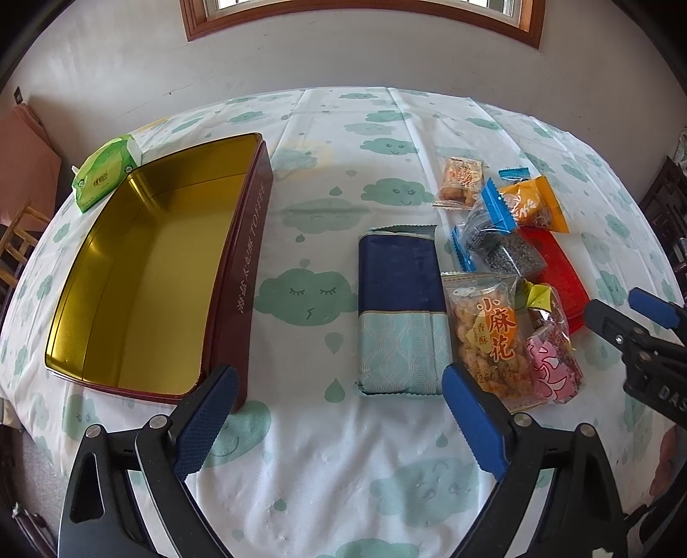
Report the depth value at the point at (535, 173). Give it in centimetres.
26.0cm.
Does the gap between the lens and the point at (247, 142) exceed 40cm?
No.
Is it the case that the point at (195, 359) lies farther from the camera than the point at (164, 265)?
No.
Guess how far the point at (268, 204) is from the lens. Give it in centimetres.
22.8cm.
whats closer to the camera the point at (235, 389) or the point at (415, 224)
The point at (235, 389).
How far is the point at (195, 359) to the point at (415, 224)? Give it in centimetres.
19.7cm.
